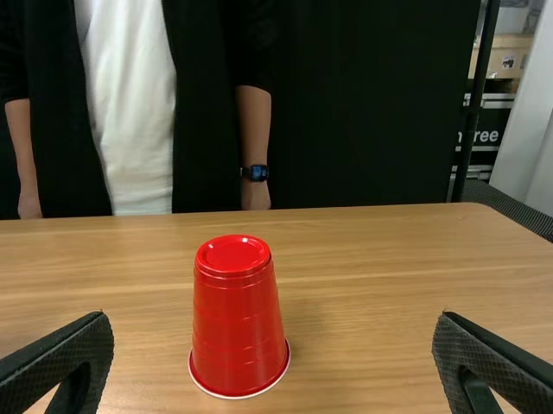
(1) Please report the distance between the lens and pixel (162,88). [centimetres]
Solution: 59.8cm
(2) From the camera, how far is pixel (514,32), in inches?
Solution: 78.1in
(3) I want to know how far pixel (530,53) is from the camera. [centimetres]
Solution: 183.2cm
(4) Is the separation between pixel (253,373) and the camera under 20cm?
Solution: no
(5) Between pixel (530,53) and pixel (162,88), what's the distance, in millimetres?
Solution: 2138mm
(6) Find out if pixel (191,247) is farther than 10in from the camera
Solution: yes
